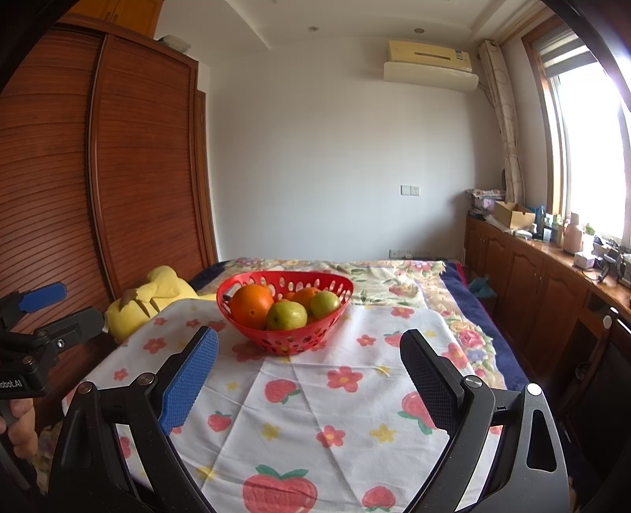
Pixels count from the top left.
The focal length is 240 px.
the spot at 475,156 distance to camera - 1.73 m
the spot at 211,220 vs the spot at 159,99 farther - the spot at 211,220
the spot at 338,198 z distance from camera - 2.15 m
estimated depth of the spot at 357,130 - 1.89 m
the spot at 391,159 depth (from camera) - 1.93 m
